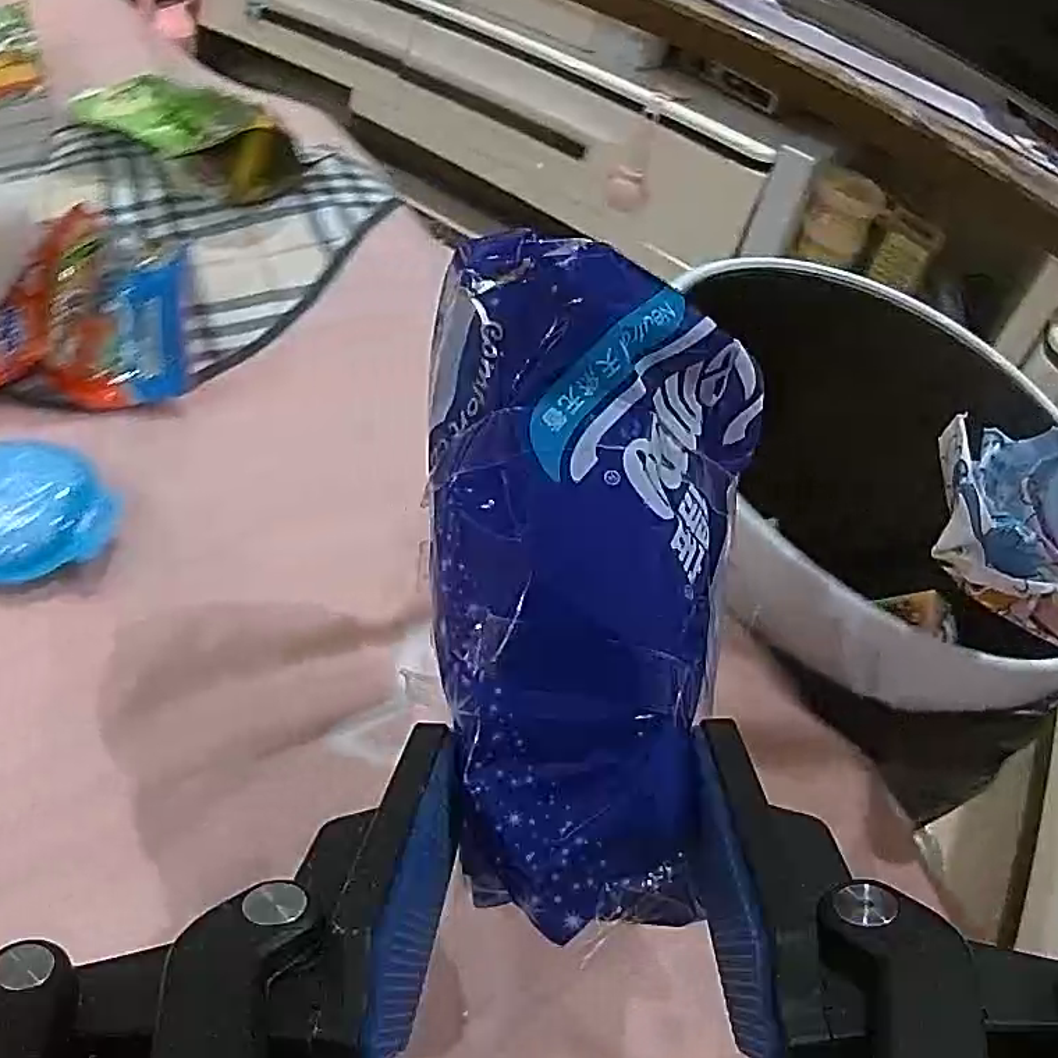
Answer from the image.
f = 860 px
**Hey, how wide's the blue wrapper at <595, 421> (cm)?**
~3.8 cm

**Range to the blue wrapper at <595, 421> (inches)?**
~4.6 in

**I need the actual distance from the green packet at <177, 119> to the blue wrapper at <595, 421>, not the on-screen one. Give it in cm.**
~29.0 cm

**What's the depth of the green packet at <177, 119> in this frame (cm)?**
~30.0 cm

